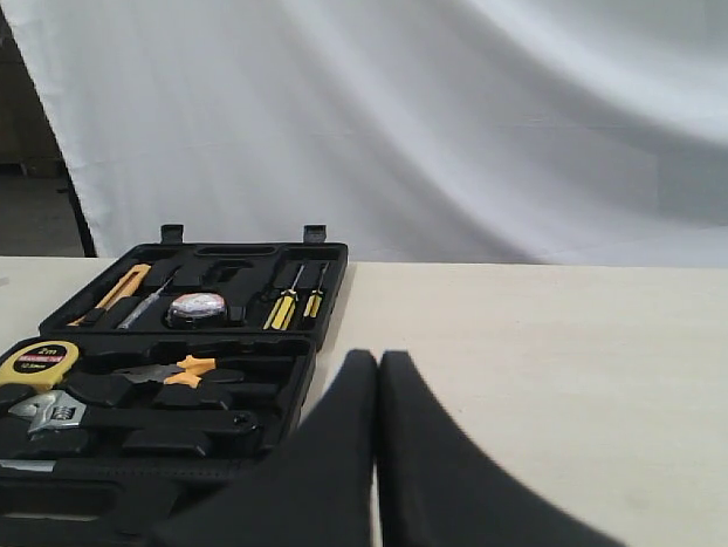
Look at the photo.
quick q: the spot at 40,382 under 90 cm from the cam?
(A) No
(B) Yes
B
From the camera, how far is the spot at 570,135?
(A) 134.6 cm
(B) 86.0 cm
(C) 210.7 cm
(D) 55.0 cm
B
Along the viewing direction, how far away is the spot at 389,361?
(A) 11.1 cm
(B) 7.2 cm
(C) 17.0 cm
A
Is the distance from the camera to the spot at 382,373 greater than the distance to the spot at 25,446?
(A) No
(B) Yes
A
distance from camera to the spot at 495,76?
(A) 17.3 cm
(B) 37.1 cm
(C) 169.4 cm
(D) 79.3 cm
D
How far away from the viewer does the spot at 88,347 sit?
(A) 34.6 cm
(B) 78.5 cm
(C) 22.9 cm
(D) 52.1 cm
D
